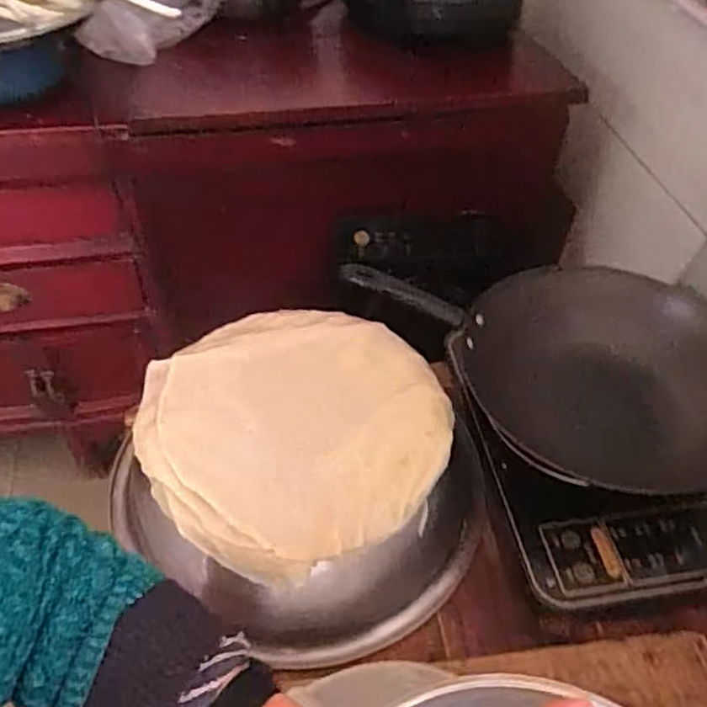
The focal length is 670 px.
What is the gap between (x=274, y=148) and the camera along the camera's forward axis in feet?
3.20

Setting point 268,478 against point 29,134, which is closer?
point 268,478

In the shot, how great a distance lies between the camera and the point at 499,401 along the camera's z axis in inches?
29.44

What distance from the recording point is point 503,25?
112.5cm

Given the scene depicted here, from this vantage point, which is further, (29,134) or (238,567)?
(29,134)

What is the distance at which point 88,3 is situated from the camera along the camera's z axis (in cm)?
86.4

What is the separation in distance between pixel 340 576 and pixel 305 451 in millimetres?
120

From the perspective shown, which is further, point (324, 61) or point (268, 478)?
point (324, 61)

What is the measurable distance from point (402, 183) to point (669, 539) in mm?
631

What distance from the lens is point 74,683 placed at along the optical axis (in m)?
0.33

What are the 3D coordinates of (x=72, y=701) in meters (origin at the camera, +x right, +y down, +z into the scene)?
(-0.138, 0.171, 0.331)

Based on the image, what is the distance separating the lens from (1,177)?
0.94m

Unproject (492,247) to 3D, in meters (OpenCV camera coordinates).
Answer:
(0.231, -0.176, 1.112)

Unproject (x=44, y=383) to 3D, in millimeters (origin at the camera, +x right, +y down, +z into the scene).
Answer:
(-559, 54, 1215)

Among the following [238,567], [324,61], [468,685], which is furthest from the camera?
[324,61]

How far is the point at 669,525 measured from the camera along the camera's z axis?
0.69 metres

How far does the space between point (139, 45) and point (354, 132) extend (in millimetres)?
363

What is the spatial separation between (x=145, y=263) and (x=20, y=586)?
821 millimetres

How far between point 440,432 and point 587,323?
27.0 centimetres

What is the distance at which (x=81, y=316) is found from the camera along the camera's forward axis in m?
1.13

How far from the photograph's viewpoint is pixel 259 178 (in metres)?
1.02

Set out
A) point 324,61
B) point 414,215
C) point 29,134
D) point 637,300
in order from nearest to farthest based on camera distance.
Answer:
point 637,300 < point 29,134 < point 414,215 < point 324,61
